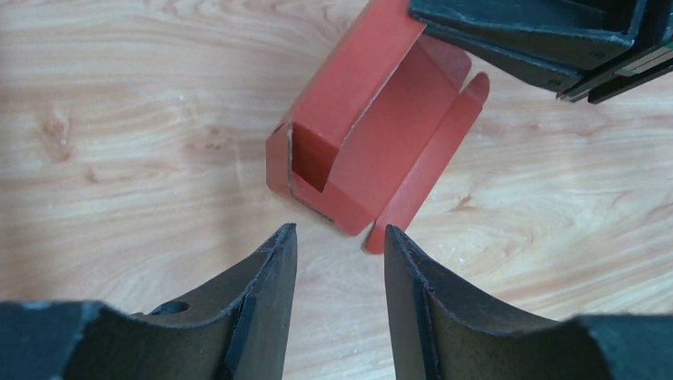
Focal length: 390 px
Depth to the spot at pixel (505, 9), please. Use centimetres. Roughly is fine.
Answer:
15 centimeters.
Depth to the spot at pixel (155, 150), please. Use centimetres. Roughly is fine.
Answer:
25 centimeters.
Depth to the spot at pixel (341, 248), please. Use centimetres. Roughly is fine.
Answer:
27 centimeters.
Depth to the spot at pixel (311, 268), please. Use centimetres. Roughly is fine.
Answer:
26 centimeters.
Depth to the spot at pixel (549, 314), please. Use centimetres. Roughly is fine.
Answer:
31 centimeters.
